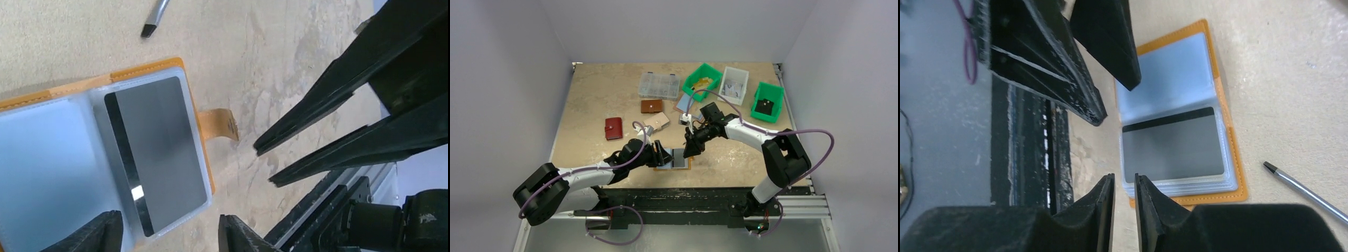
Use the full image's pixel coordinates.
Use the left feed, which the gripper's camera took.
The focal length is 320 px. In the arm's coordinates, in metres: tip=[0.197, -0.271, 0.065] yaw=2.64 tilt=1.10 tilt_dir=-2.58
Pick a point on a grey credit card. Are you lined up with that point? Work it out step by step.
Grey credit card: at (160, 145)
Where the gripper would land, going straight down: (105, 211)
Error right in the image ≈ 0.025 m
Error up in the image ≈ 0.040 m
Image right, in the arm's axes = (cos(yaw), sin(yaw)) = (cos(2.64), sin(2.64)) = (-0.877, 0.481)
Image up, in the arm's axes = (-sin(yaw), cos(yaw)) = (-0.481, -0.877)
Move = error right * image right + error up * image up = 0.025 * (-0.877, 0.481) + 0.040 * (-0.481, -0.877) = (-0.041, -0.023) m
Target = tip + move = (0.197, -0.271) + (-0.041, -0.023) = (0.156, -0.294) m
Distance to move = sqrt((-0.041)^2 + (-0.023)^2) = 0.047 m
Lined up (within 0.02 m)? 0.047 >= 0.02, so no
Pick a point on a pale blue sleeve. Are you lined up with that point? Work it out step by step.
Pale blue sleeve: at (32, 168)
Where the gripper would land, going straight down: (105, 211)
Error right in the image ≈ -0.046 m
Error up in the image ≈ 0.024 m
Image right, in the arm's axes = (cos(yaw), sin(yaw)) = (cos(2.64), sin(2.64)) = (-0.877, 0.481)
Image up, in the arm's axes = (-sin(yaw), cos(yaw)) = (-0.481, -0.877)
Move = error right * image right + error up * image up = -0.046 * (-0.877, 0.481) + 0.024 * (-0.481, -0.877) = (0.029, -0.043) m
Target = tip + move = (0.197, -0.271) + (0.029, -0.043) = (0.226, -0.314) m
Distance to move = sqrt(0.029^2 + (-0.043)^2) = 0.052 m
Lined up (within 0.02 m)? 0.052 >= 0.02, so no
